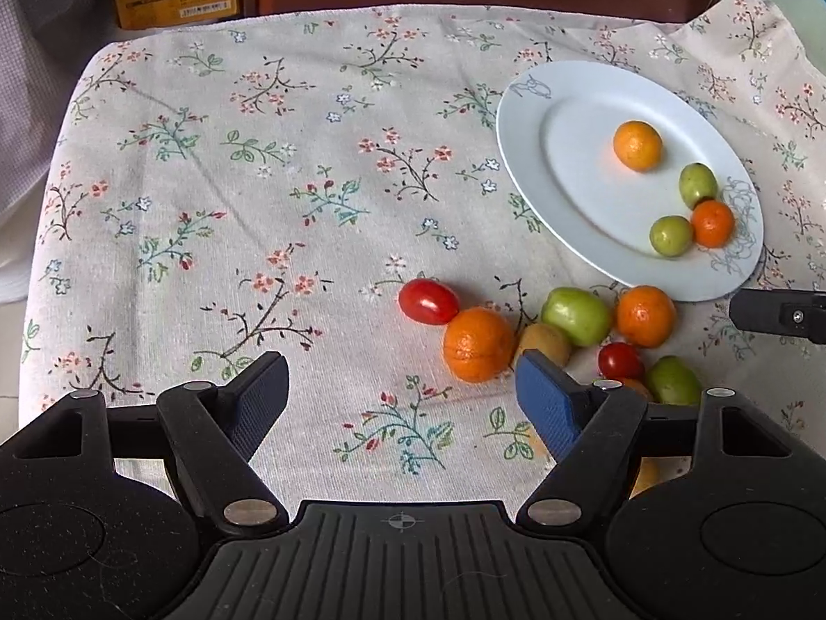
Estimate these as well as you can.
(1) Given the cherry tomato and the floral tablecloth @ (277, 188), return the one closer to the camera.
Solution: the cherry tomato
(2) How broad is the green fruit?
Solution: 2.4 cm
